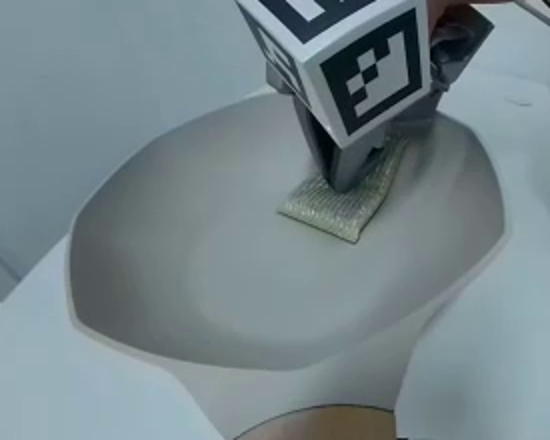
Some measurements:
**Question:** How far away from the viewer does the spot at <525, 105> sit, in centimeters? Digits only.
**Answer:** 44.0

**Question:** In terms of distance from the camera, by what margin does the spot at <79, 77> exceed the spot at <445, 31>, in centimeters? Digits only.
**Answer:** 90.2

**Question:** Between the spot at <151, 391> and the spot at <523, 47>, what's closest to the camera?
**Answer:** spot at <151, 391>

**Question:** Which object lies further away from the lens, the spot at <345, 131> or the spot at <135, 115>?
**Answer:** spot at <135, 115>

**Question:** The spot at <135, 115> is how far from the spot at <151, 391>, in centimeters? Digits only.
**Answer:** 140.4

